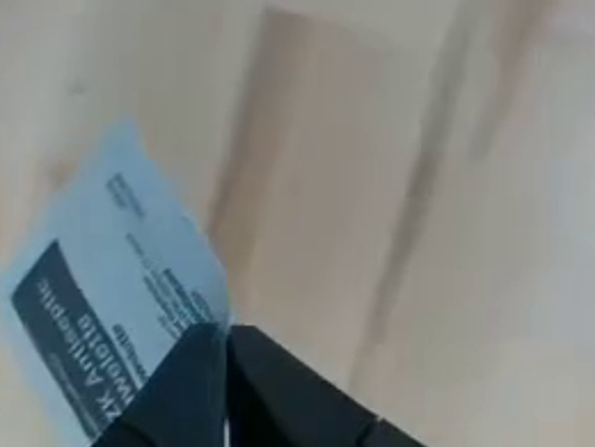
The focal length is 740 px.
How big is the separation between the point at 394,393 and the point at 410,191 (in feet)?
0.160

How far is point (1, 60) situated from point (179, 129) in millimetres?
40

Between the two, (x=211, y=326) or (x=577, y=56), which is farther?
(x=577, y=56)

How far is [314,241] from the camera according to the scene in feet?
0.570

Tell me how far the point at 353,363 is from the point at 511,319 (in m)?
0.040

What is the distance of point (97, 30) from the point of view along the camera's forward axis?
153 millimetres

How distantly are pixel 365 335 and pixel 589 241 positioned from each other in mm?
59

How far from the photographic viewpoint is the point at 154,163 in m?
0.157

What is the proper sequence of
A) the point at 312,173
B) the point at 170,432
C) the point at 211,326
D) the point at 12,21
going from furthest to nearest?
the point at 312,173 > the point at 12,21 > the point at 211,326 > the point at 170,432

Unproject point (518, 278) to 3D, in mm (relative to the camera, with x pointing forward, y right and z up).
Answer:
(189, 51, -13)

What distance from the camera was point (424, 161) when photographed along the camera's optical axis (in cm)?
17.8

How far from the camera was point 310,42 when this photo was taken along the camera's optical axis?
0.544ft

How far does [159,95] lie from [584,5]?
0.099 metres

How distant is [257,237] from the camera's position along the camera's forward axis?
17.0 centimetres

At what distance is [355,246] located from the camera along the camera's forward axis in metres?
0.177

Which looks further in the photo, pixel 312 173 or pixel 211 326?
pixel 312 173

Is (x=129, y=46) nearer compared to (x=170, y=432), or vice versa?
(x=170, y=432)

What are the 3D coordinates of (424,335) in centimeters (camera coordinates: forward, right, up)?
(18.5, 2.9, -2.7)

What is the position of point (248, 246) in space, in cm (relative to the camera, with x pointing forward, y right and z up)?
(17.0, -1.2, -0.5)

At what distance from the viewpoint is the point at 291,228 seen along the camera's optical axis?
17.2 centimetres

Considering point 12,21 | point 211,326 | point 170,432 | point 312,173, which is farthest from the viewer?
point 312,173

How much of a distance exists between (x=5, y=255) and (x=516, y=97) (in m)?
0.121

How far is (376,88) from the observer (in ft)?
0.564
